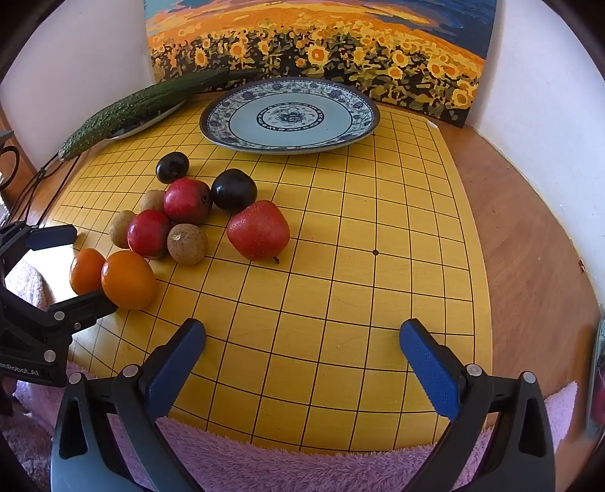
shallower of the spot at pixel (x=474, y=122) and the spot at pixel (x=310, y=127):
The spot at pixel (x=310, y=127).
the spot at pixel (x=138, y=186) ↔ the spot at pixel (x=163, y=150) distance:
5 cm.
the spot at pixel (x=151, y=271) camera depth:
11 cm.
farther target (the spot at pixel (x=445, y=307), the spot at pixel (x=363, y=206)):
The spot at pixel (x=363, y=206).
real distance the spot at pixel (x=474, y=122) to the spot at pixel (x=445, y=307):
32 cm.
the spot at pixel (x=163, y=150) distance from lens:
19 cm.
the spot at pixel (x=363, y=206) to the spot at pixel (x=151, y=271) dist:
14 cm.
